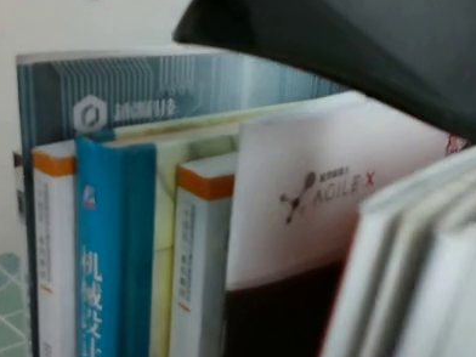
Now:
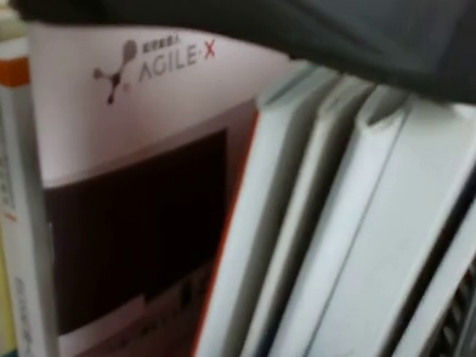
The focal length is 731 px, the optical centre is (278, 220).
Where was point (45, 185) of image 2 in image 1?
[228, 287]
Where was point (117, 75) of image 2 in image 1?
[297, 200]
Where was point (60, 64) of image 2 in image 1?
[257, 189]
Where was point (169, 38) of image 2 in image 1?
[341, 169]
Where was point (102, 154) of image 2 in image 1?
[274, 264]
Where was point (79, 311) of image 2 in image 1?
out of view
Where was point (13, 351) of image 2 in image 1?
out of view
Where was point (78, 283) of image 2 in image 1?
out of view
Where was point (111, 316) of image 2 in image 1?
out of view
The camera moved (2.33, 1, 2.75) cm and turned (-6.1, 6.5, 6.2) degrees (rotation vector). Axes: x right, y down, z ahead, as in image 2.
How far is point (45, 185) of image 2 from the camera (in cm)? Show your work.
Match in image 1: (228, 287)
Lens distortion: small
Corrected for the turn = (228, 287) rotated by (6.1, -6.5, -6.2) degrees = (148, 219)
Shift in x = 148 - 45 = 103 px
Pixels from centre = 148 - 278 = -130 px
Depth = (focal length × move right - pixels from centre × move ahead) / shift = (731 × 2.33 - (-130) × 2.75) / 103 = (1703.23 - (-357.5)) / 103 = 2060.73 / 103 = 20.0 cm
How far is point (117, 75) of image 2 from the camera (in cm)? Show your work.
Match in image 1: (297, 200)
Lens distortion: small
Corrected for the turn = (297, 200) rotated by (6.1, -6.5, -6.2) degrees = (207, 124)
Shift in x = 207 - 117 = 90 px
Pixels from centre = 207 - 278 = -71 px
Depth = (focal length × move right - pixels from centre × move ahead) / shift = (731 × 2.33 - (-71) × 2.75) / 90 = (1703.23 - (-195.25)) / 90 = 1898.48 / 90 = 21.1 cm
